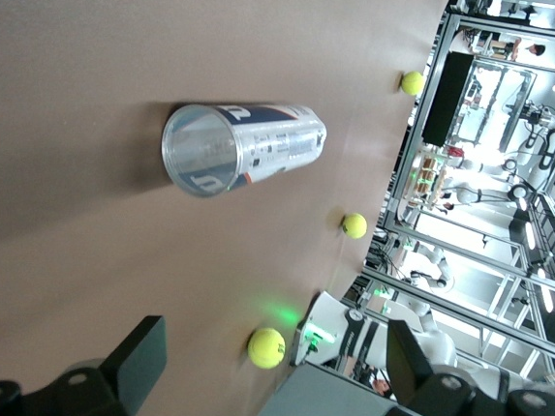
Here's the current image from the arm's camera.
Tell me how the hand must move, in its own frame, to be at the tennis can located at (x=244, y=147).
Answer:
Left: 3.6cm, up: 9.1cm, forward: 15.3cm.
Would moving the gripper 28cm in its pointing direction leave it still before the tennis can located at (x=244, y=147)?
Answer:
No.
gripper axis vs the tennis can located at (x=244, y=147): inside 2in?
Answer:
No.
